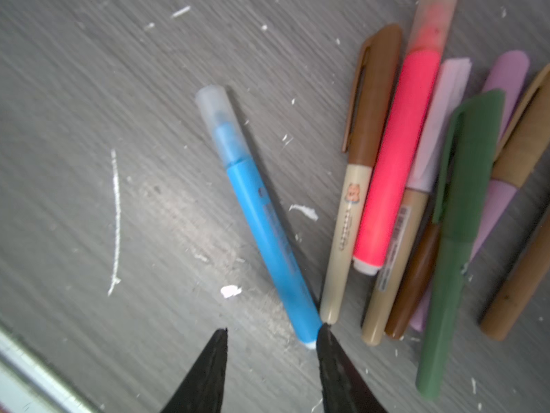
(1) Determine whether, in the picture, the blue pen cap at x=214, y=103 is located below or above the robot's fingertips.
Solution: above
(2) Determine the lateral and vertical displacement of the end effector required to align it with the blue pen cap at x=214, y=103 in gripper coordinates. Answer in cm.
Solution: left by 2.8 cm, then up by 7.9 cm
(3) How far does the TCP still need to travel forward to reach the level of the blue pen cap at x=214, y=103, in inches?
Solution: ~2.4 in
